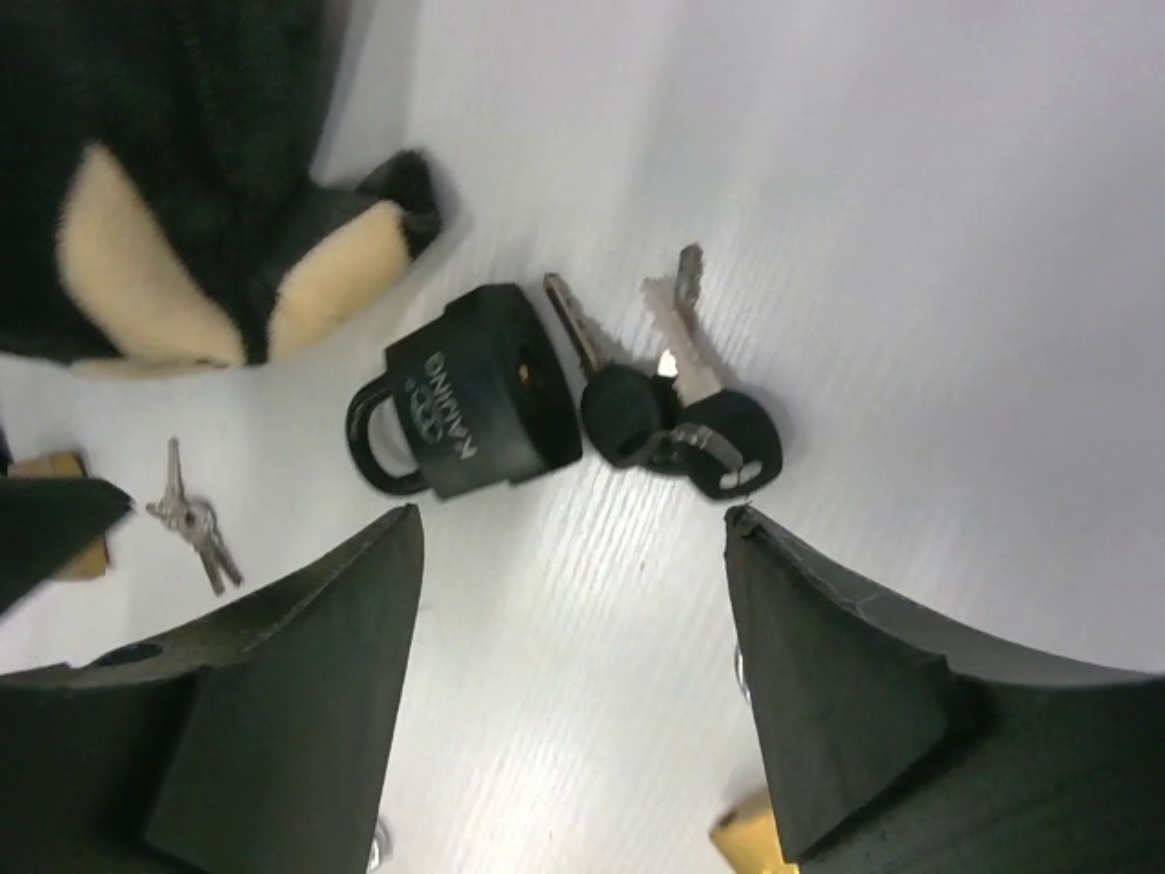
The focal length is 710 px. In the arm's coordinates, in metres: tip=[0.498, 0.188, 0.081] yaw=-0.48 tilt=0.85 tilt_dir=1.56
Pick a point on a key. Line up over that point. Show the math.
Key: at (730, 414)
Where the gripper would land: (664, 474)
Error right in the picture ≈ 0.019 m
Error up in the picture ≈ 0.018 m
Picture right, in the arm's axes = (cos(yaw), sin(yaw)) = (cos(-0.48), sin(-0.48)) = (0.887, -0.462)
Picture up, in the arm's axes = (-sin(yaw), cos(yaw)) = (0.462, 0.887)
Move = error right × picture right + error up × picture up = 0.019 × (0.887, -0.462) + 0.018 × (0.462, 0.887) = (0.025, 0.007) m
Target = tip + move = (0.498, 0.188) + (0.025, 0.007) = (0.523, 0.195) m
Distance to move = √(0.025² + 0.007²) = 0.026 m
Lined up already (within 0.02 m)? 0.026 ≥ 0.02, so no
